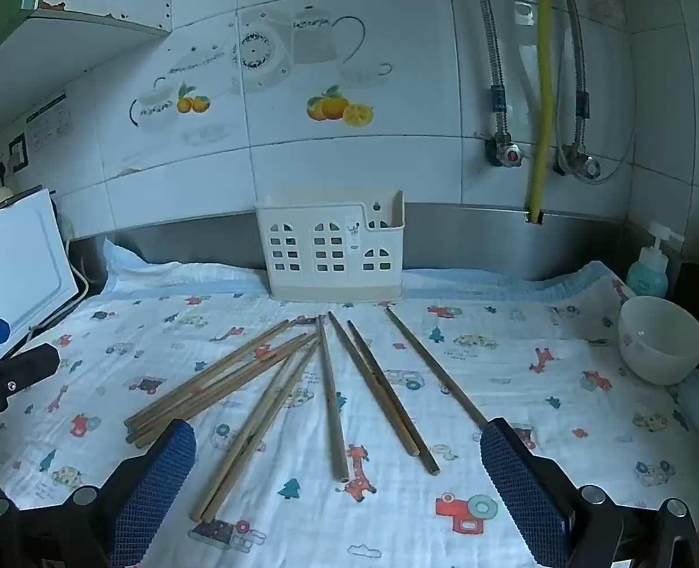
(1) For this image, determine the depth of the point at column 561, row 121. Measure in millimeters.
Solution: 437 mm.
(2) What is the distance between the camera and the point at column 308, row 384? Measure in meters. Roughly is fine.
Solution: 0.34 m.
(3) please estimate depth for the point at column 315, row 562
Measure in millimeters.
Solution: 174 mm.
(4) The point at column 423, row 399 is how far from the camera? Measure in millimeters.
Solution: 314 mm.
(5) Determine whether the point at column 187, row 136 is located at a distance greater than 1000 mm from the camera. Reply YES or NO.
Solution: NO.
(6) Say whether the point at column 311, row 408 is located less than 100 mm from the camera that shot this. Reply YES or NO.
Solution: NO.
